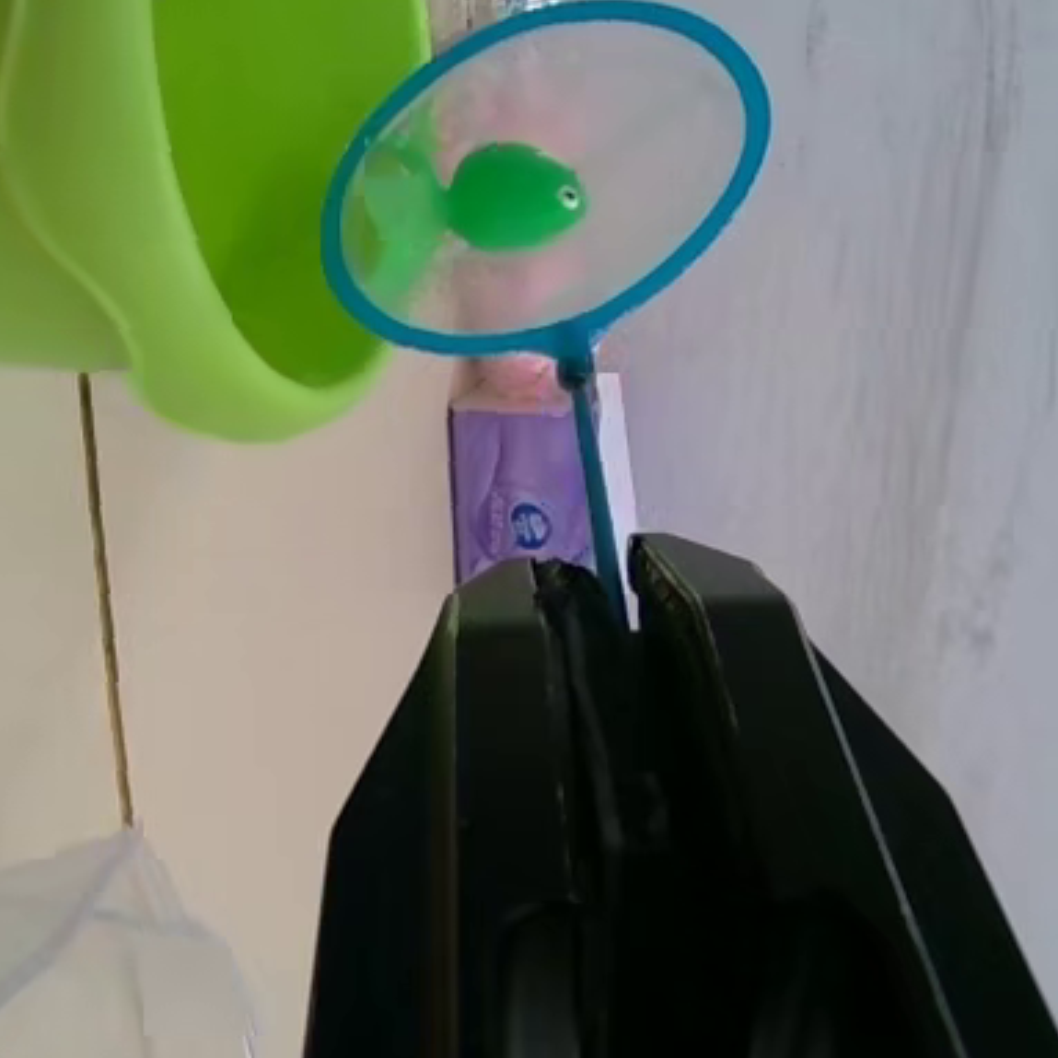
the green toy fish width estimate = 1.9 centimeters
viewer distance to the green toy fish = 16.1 centimeters
